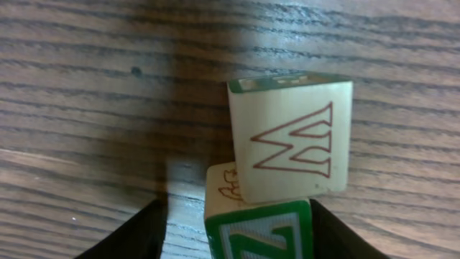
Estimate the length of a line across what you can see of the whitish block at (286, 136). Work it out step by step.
Physical size ~ 2.9 cm
Endpoints: (233, 142), (349, 130)
Size in pixels = sqrt((349 - 233)**2 + (142 - 130)**2) = 117 px
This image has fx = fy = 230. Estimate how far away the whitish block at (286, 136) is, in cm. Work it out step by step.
Depth = focal length * physical size / size in pixels = 230 * 2.9 / 117 = 5.7 cm
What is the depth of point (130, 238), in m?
0.064
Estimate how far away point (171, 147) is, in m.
0.089
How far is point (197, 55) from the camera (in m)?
0.080
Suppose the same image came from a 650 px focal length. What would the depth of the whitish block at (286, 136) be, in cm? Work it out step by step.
Depth = focal length * physical size / size in pixels = 650 * 2.9 / 117 = 16.1 cm
